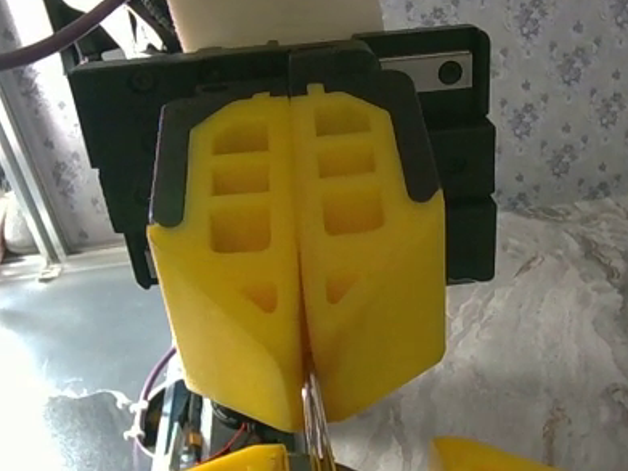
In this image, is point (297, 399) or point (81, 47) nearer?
point (297, 399)

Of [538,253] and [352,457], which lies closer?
[352,457]

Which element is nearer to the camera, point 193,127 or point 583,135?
point 193,127

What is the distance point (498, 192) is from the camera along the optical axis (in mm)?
835

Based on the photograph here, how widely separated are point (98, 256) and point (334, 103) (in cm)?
73.4

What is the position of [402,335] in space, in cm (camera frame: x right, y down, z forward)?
(1.4, 1.6, 10.1)

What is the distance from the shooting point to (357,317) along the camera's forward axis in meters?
0.09

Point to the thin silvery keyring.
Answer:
(317, 454)

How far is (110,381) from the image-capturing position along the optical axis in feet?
2.03

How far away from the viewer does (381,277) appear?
0.10 meters

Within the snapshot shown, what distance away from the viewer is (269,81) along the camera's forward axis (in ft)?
0.47

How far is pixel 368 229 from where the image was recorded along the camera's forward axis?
10.9 cm

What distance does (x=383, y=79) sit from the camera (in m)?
0.13

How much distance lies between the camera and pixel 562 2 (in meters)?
0.70

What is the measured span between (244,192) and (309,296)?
0.03 metres

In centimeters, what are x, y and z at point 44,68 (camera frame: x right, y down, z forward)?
(-29.7, -18.5, 70.8)

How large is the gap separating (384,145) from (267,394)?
5.0 centimetres

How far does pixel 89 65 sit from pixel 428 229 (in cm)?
9.5
